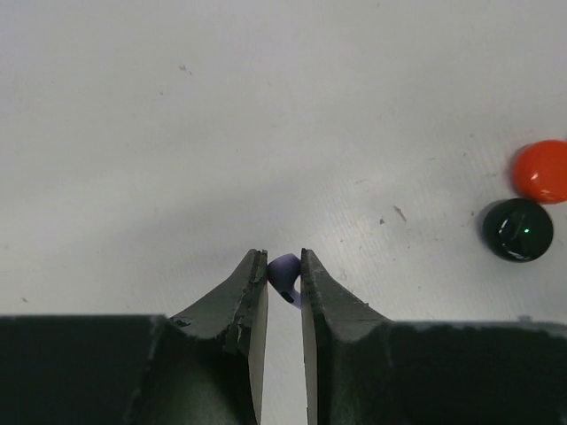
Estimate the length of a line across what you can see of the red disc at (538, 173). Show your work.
True size ≈ 4.6 cm
Opposite edges: (538, 142), (538, 202)
Size in the image = 202 − 142 = 60 px
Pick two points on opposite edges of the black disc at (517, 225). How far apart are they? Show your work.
True size ≈ 4.7 cm
Opposite edges: (517, 198), (517, 261)
Size in the image = 261 − 198 = 63 px
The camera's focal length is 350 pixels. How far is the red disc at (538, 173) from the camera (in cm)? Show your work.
Distance from the camera = focal length × true size ÷ size in the image = 350 × 4.6 ÷ 60 = 26.8 cm
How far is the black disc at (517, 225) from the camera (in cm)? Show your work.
Distance from the camera = focal length × true size ÷ size in the image = 350 × 4.7 ÷ 63 = 26.1 cm
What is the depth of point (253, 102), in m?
0.287
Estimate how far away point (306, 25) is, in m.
0.287
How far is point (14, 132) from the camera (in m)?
0.294
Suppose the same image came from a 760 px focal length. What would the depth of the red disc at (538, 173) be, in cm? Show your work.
Distance from the camera = focal length × true size ÷ size in the image = 760 × 4.6 ÷ 60 = 58.3 cm
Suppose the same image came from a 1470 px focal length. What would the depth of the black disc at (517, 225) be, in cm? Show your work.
Distance from the camera = focal length × true size ÷ size in the image = 1470 × 4.7 ÷ 63 = 109.7 cm
